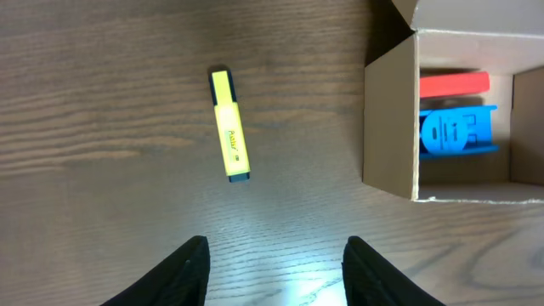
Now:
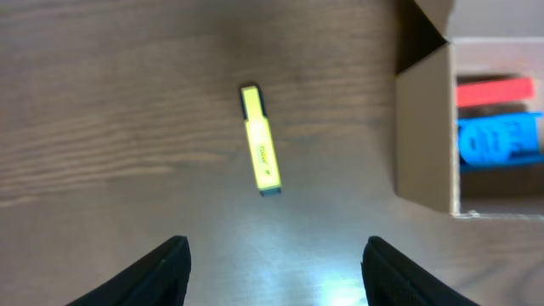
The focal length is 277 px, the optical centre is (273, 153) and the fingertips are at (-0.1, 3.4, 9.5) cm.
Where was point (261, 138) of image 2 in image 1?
[230, 123]
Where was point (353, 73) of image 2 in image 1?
[324, 60]
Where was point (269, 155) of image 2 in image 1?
[238, 140]
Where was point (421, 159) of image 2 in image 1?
[385, 147]
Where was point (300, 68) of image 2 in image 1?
[272, 53]
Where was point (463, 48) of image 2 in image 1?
[428, 40]
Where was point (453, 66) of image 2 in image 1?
[417, 56]
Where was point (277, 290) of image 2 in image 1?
[245, 276]
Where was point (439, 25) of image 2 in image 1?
[406, 14]
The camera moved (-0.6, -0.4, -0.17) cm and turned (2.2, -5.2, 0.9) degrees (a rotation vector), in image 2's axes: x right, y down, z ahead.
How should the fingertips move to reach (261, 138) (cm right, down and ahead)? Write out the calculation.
Match in image 1: (230, 123)
Lens distortion: small
With the camera's turn undone = (230, 123) rotated by (-2.2, 5.2, -0.9) degrees = (255, 134)
Parallax in x = 255 - 261 = -6 px, too small to triangulate
Estimated depth ≈ 29.4 cm
Right of the camera = (x - centre x) * depth / focal length = (261 - 273) * 29.4 / 277 = -1.3 cm
Down from the camera = (y - centre y) * depth / focal length = (138 - 153) * 29.4 / 277 = -1.6 cm
From the fingertips = (right, down, depth) - fingertips = (-1.3, -1.6, 29.4) - (-0.1, 3.4, 9.5) = (-1.2, -5.0, 19.9) cm
Is that point where the fingertips would close? no
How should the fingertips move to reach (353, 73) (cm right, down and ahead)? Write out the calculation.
Match in image 1: (324, 60)
Lens distortion: small
With the camera's turn undone = (324, 60) rotated by (-2.2, 5.2, -0.9) degrees = (348, 69)
Parallax in x = 348 - 353 = -5 px, too small to triangulate
Estimated depth ≈ 31.0 cm
Right of the camera = (x - centre x) * depth / focal length = (353 - 273) * 31.0 / 277 = 9.0 cm
Down from the camera = (y - centre y) * depth / focal length = (73 - 153) * 31.0 / 277 = -9.0 cm
From the fingertips = (right, down, depth) - fingertips = (9.0, -9.0, 31.0) - (-0.1, 3.4, 9.5) = (9.1, -12.4, 21.5) cm
Is that point where the fingertips would close? no
